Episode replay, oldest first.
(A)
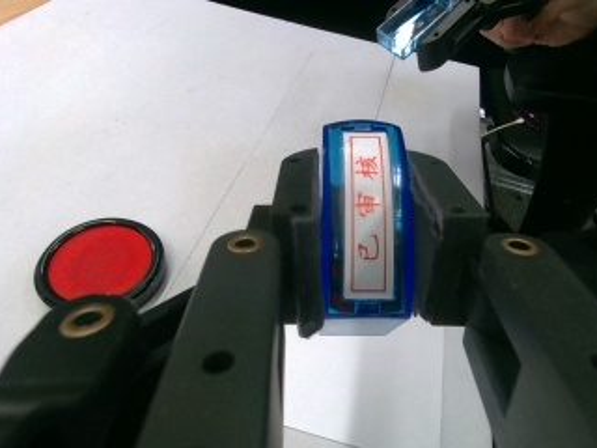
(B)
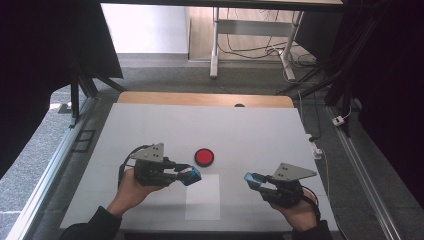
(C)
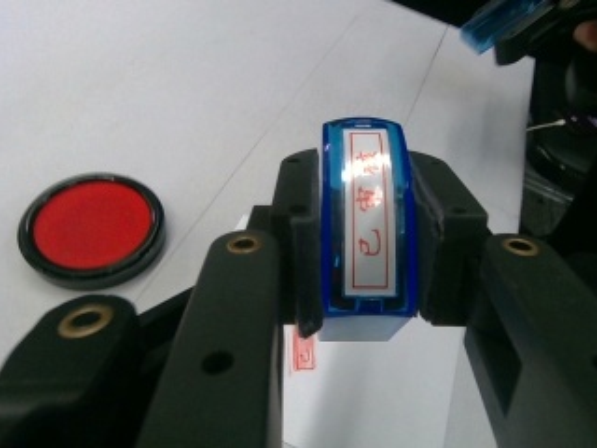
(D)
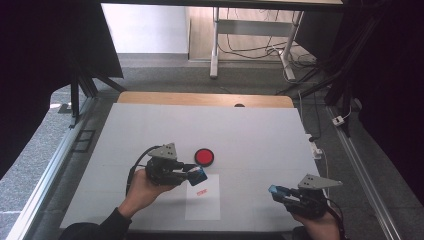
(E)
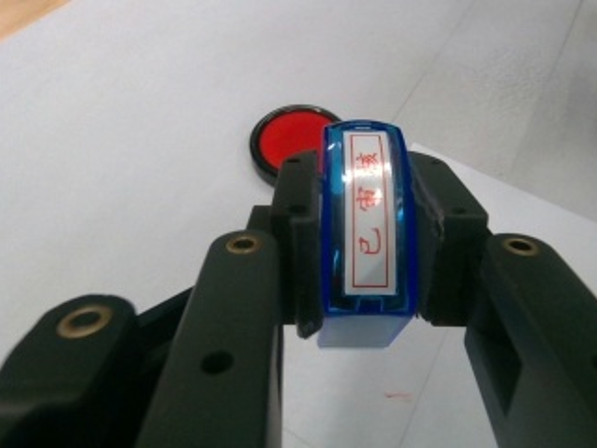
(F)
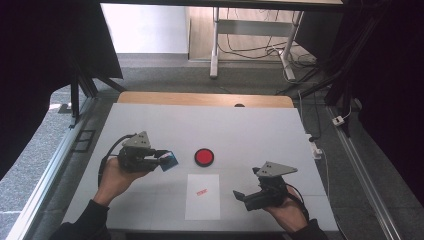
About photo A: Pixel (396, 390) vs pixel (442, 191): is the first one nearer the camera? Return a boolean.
false

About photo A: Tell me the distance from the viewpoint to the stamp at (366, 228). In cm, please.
The camera is 8 cm from the stamp at (366, 228).

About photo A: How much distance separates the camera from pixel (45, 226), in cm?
It's 28 cm away.

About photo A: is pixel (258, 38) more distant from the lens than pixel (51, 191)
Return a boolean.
true

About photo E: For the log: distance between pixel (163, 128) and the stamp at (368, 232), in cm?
Around 25 cm, point to point.

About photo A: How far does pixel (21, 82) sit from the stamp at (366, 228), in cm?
Best guess: 41 cm.

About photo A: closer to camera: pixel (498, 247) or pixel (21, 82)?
Going with pixel (498, 247).

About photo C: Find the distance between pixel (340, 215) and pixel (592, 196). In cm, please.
That's roughly 39 cm.

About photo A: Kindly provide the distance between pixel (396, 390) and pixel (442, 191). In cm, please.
~17 cm

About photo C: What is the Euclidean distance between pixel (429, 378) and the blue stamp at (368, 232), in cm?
It's about 17 cm.

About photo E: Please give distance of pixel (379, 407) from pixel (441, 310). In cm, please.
I get 13 cm.

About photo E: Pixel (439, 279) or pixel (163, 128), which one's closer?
The nearer one is pixel (439, 279).

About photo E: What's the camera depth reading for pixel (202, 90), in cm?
Somewhere near 31 cm.

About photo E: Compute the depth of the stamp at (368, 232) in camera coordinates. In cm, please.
The depth is 8 cm.

